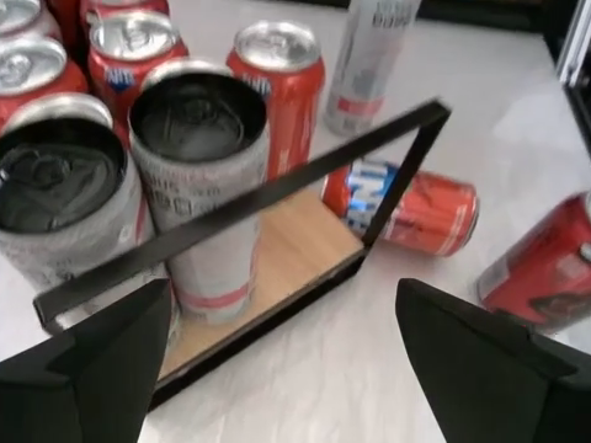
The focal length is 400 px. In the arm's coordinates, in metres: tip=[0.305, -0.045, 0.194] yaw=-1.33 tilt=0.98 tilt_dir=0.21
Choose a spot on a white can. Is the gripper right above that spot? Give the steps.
White can: at (52, 185)
Where the gripper would land: (245, 427)
Error right in the picture ~ -0.075 m
Error up in the picture ~ 0.040 m
Picture right, in the arm's axes = (cos(yaw), sin(yaw)) = (cos(-1.33), sin(-1.33)) = (0.238, -0.971)
Picture up, in the arm's axes = (-sin(yaw), cos(yaw)) = (0.971, 0.238)
Move = error right * picture right + error up * picture up = -0.075 * (0.238, -0.971) + 0.040 * (0.971, 0.238) = (0.021, 0.082) m
Goal = tip + move = (0.305, -0.045) + (0.021, 0.082) = (0.326, 0.037) m
Distance to move = sqrt(0.021**2 + 0.082**2) = 0.085 m
Lined up (within 0.02 m)? 0.085 >= 0.02, so no
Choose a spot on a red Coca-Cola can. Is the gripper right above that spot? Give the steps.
Red Coca-Cola can: at (562, 276)
Where the gripper would land: (245, 427)
Error right in the picture ~ 0.191 m
Error up in the picture ~ 0.070 m
Picture right, in the arm's axes = (cos(yaw), sin(yaw)) = (cos(-1.33), sin(-1.33)) = (0.238, -0.971)
Picture up, in the arm's axes = (-sin(yaw), cos(yaw)) = (0.971, 0.238)
Move = error right * picture right + error up * picture up = 0.191 * (0.238, -0.971) + 0.070 * (0.971, 0.238) = (0.113, -0.169) m
Goal = tip + move = (0.305, -0.045) + (0.113, -0.169) = (0.418, -0.214) m
Distance to move = sqrt(0.113**2 + (-0.169)**2) = 0.203 m
Lined up (within 0.02 m)? 0.203 >= 0.02, so no
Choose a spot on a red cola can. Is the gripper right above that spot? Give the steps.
Red cola can: at (20, 71)
Where the gripper would land: (245, 427)
Error right in the picture ~ -0.135 m
Error up in the picture ~ 0.151 m
Picture right, in the arm's axes = (cos(yaw), sin(yaw)) = (cos(-1.33), sin(-1.33)) = (0.238, -0.971)
Picture up, in the arm's axes = (-sin(yaw), cos(yaw)) = (0.971, 0.238)
Move = error right * picture right + error up * picture up = -0.135 * (0.238, -0.971) + 0.151 * (0.971, 0.238) = (0.114, 0.167) m
Goal = tip + move = (0.305, -0.045) + (0.114, 0.167) = (0.419, 0.122) m
Distance to move = sqrt(0.114**2 + 0.167**2) = 0.202 m
Lined up (within 0.02 m)? 0.202 >= 0.02, so no
